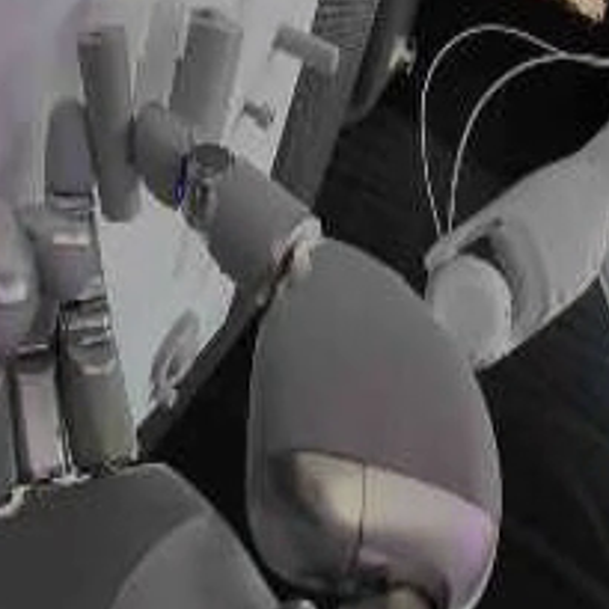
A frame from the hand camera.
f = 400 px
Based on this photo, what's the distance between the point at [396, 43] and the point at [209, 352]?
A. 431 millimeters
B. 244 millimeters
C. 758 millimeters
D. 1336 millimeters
D. 1336 millimeters
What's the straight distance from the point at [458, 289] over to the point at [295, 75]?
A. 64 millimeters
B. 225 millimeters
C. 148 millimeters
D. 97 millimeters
B. 225 millimeters
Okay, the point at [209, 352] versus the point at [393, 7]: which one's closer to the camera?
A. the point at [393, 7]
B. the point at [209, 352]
B. the point at [209, 352]
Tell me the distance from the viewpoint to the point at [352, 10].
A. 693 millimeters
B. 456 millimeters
B. 456 millimeters
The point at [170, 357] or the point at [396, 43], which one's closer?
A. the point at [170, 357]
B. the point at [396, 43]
A. the point at [170, 357]
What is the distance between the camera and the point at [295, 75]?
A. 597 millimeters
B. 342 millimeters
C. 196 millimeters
B. 342 millimeters
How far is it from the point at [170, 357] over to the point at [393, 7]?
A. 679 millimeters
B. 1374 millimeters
B. 1374 millimeters
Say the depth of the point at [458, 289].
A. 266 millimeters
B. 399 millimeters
B. 399 millimeters
